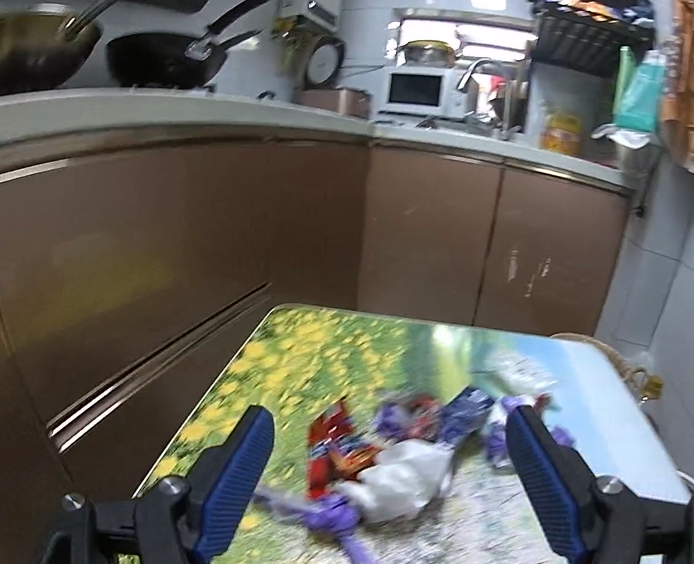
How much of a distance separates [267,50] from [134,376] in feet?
4.68

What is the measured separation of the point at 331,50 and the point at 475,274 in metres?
1.23

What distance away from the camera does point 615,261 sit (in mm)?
1015

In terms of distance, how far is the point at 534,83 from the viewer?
4.486ft

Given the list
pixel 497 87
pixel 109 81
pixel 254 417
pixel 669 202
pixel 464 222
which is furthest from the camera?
pixel 497 87

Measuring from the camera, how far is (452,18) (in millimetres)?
1494

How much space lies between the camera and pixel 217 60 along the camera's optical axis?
2.393ft

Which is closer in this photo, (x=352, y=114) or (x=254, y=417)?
(x=254, y=417)

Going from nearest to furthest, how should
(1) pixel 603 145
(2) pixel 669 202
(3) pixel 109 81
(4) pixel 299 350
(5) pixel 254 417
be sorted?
(5) pixel 254 417
(4) pixel 299 350
(3) pixel 109 81
(2) pixel 669 202
(1) pixel 603 145

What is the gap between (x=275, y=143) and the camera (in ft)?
2.38

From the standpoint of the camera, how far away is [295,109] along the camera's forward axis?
0.74 meters

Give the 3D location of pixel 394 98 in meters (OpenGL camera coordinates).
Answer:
(0.206, 0.884, -1.638)

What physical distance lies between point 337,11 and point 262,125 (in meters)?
1.32

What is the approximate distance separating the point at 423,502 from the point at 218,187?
558 mm

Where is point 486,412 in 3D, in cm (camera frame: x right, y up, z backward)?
(13.9, -13.1, -34.2)

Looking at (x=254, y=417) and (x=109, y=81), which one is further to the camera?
(x=109, y=81)

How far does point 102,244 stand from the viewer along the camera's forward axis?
16.05 inches

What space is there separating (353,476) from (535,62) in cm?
177.5

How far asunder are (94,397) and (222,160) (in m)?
0.42

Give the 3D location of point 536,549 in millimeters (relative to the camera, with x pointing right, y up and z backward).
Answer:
(156, -227, -227)

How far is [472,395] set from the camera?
360mm

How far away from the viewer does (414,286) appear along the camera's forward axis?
1332 mm

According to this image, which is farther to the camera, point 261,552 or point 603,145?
point 603,145
